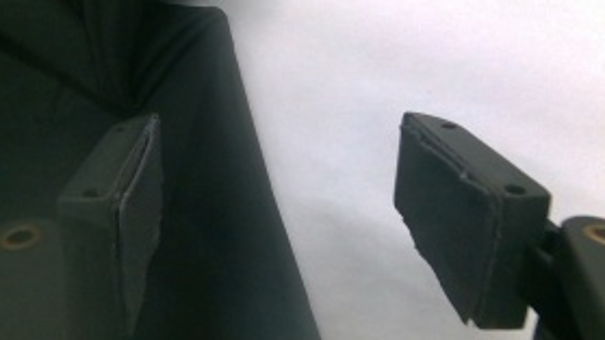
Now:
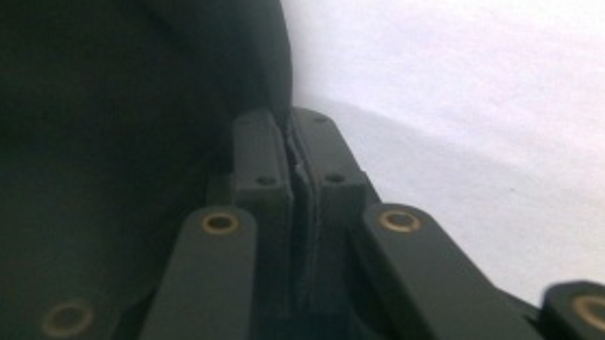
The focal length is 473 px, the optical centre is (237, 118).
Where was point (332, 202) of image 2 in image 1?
on the gripper
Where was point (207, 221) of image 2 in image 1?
on the gripper
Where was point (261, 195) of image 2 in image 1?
on the gripper
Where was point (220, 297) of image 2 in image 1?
on the gripper
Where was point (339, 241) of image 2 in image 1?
on the gripper
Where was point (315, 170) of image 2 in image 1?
on the gripper
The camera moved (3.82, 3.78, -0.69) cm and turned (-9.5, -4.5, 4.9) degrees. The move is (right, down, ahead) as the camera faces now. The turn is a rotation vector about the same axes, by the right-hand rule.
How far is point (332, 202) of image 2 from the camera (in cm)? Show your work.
Match in image 1: it moves with the camera, so can't triangulate
Depth ~ 7.7 cm
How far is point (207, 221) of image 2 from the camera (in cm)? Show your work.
Match in image 1: it moves with the camera, so can't triangulate
Depth ~ 7.2 cm
